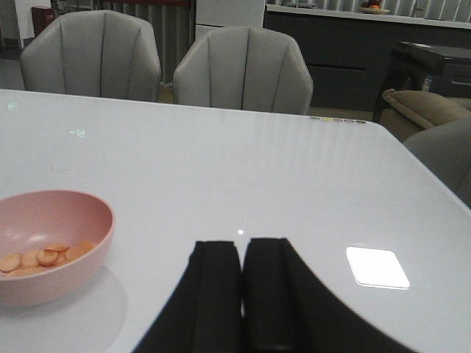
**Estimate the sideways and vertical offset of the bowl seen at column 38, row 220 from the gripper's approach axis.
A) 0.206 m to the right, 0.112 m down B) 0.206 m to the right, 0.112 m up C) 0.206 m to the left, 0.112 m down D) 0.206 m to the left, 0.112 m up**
C)

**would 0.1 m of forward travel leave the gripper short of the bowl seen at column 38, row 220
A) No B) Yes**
B)

